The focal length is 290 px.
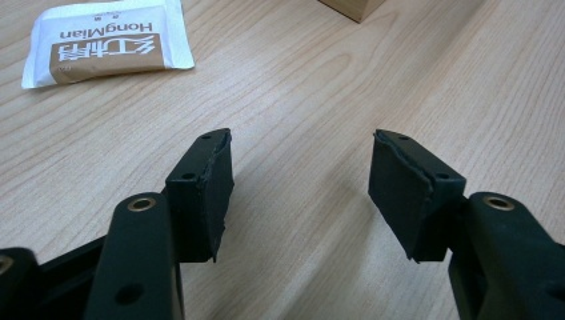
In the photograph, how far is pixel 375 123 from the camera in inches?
5.00

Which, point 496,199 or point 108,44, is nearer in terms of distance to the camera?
point 496,199

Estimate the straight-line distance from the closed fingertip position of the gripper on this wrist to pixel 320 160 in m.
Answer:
0.007

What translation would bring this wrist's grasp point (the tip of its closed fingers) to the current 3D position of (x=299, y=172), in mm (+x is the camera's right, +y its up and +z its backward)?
(-3, -3, -1)

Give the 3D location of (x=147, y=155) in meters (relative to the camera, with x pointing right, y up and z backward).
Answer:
(-0.052, 0.002, -0.110)

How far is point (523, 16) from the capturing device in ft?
0.572

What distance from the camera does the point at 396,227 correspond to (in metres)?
0.082

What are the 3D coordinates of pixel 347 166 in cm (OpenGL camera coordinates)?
(2.6, -0.2, -11.6)

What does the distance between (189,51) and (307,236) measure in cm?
10.0

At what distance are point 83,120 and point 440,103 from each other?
156 mm

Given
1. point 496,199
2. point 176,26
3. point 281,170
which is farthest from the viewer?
point 176,26

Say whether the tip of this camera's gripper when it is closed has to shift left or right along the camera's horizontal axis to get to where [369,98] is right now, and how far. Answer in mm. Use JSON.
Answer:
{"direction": "right", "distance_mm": 30}

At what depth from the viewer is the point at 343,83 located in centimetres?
13.6

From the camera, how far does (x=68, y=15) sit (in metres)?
0.133

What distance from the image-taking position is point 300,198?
10.8 cm

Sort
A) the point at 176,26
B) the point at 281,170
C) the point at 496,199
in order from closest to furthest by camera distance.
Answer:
the point at 496,199, the point at 281,170, the point at 176,26

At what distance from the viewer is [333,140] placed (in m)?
0.121

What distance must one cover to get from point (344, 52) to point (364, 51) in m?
0.011

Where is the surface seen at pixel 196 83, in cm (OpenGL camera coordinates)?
(-3.8, 3.4, -12.8)

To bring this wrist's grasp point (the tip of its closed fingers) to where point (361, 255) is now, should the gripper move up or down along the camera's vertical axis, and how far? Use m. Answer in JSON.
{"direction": "down", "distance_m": 0.031}

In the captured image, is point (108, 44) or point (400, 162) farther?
point (108, 44)

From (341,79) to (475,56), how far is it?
0.079 m

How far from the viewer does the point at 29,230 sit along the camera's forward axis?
3.71 inches

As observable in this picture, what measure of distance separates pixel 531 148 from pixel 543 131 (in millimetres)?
14

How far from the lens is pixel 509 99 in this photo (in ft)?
0.463

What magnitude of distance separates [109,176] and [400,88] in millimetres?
130
